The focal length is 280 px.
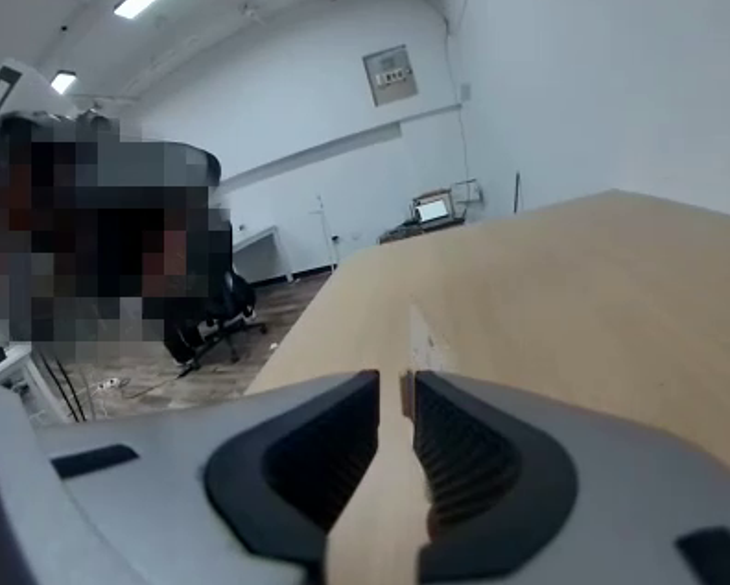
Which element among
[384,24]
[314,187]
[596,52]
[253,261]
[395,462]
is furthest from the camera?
[253,261]

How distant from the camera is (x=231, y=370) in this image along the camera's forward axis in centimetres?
207.1

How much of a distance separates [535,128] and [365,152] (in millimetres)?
1905

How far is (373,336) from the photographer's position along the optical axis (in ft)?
1.457

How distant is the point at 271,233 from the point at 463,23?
9.779ft

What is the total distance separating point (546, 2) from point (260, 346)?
9.088ft

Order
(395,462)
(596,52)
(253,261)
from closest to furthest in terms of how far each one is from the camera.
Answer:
(395,462)
(596,52)
(253,261)

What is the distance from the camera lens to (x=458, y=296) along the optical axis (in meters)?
0.469

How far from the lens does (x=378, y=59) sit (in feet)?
7.001

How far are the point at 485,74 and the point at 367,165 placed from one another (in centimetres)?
153.2

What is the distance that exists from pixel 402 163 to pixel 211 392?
2.673 meters

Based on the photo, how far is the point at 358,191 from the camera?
2906 millimetres

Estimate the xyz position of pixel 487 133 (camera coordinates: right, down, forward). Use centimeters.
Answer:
(100.8, -128.4, 190.5)

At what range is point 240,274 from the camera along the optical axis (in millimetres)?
3668

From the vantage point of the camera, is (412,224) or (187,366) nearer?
(187,366)

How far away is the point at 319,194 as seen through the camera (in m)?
2.996

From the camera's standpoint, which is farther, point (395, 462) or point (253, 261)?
point (253, 261)

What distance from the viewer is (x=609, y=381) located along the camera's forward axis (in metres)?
0.214

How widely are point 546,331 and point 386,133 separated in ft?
9.191

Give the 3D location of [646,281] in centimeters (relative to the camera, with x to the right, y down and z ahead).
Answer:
(41.0, 0.4, 29.6)

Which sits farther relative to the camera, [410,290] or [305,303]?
[305,303]

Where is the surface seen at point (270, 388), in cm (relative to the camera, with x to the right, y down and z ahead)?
(-13.8, 14.2, 40.1)

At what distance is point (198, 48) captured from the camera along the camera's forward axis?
2195 millimetres
